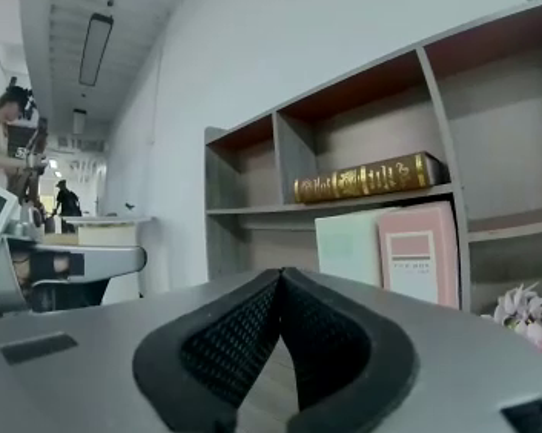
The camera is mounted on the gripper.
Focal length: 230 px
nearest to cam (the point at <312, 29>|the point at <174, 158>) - The point at <312, 29>.
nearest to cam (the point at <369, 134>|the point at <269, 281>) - The point at <269, 281>.
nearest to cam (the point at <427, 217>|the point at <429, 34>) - The point at <427, 217>.
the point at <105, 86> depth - 2532 mm.
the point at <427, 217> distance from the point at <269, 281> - 151 mm.
